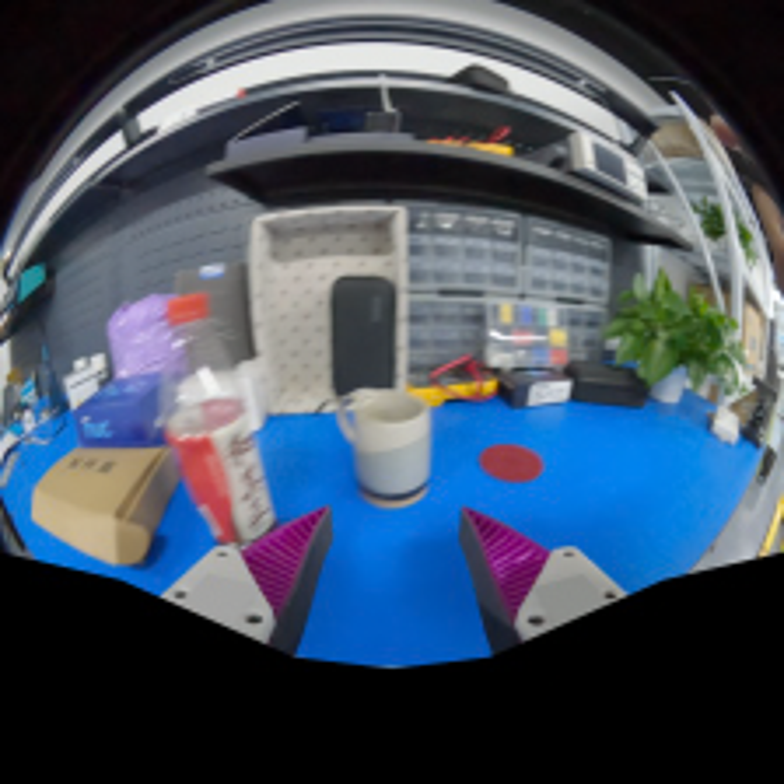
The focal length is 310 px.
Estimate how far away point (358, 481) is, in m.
0.327
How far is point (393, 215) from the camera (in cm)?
44.2
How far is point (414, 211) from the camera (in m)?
0.506
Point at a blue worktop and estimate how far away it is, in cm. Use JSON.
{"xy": [614, 491], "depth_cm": 29.7}
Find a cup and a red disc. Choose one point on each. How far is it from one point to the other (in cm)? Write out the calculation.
Cup: pixel (390, 446), depth ~ 28.4 cm
Red disc: pixel (512, 460), depth ~ 38.8 cm
Difference in the image plane ~ 17.1 cm
Depth difference = 38.8 - 28.4 = 10.4 cm
Straight-line distance = sqrt(difference in the image plane**2 + depth difference**2) = sqrt(17.1**2 + 10.4**2) = 20.0 cm
